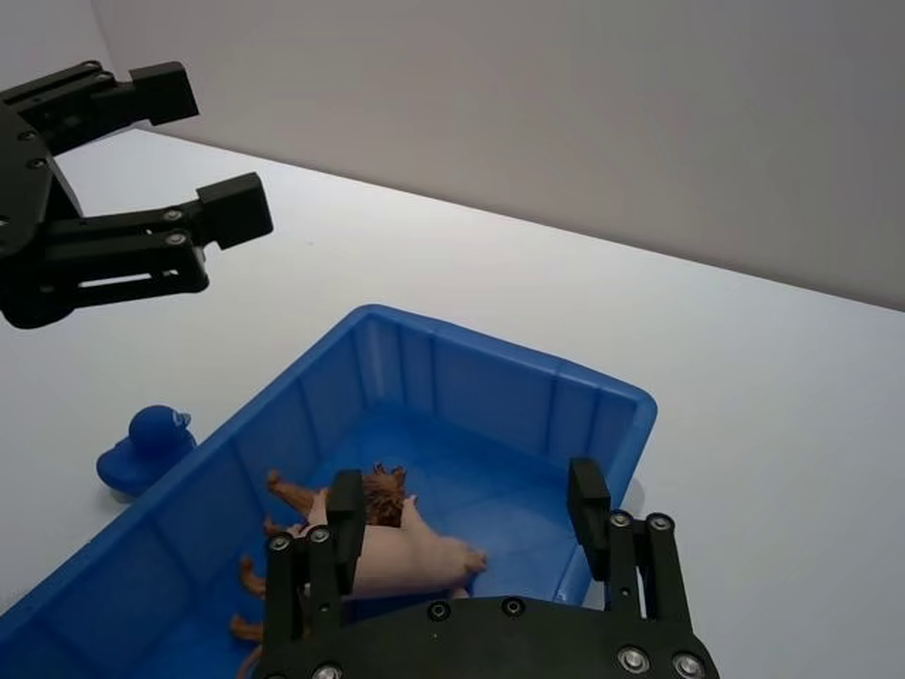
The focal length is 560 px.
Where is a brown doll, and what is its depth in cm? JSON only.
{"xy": [379, 492], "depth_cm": 27.5}
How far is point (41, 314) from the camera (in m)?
0.152
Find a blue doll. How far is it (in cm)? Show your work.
Position in the image: (142, 444)
Edge pixels: (106, 484), (184, 413)
Size in the image = sqrt((184 - 106)^2 + (484 - 413)^2) = 105 px
Actual size: about 5.5 cm
Depth = focal length * actual size / size in the image = 560 * 5.5 / 105 = 29.3 cm
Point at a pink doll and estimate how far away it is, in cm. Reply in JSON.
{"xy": [410, 555], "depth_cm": 24.1}
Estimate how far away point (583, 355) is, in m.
0.399
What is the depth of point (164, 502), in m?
0.234
